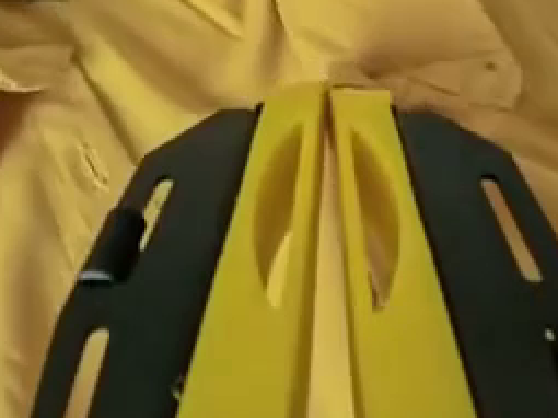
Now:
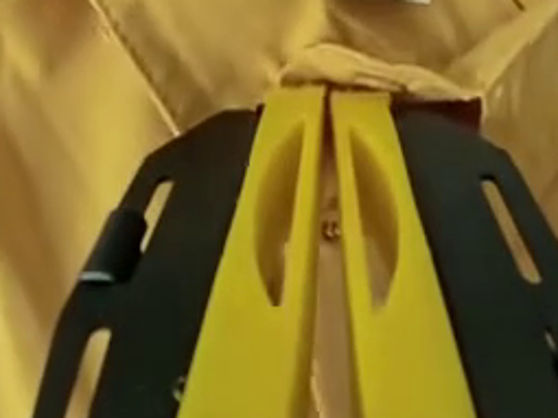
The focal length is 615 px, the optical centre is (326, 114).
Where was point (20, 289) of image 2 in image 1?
out of view
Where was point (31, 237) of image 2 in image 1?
out of view
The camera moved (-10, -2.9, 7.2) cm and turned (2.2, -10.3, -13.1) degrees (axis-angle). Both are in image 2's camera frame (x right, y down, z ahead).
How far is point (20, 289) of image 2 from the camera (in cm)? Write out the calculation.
In image 1: out of view, so can't triangulate
Depth by eye ≈ 15.5 cm
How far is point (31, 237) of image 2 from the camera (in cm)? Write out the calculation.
In image 1: out of view, so can't triangulate
Depth by eye ≈ 16.3 cm
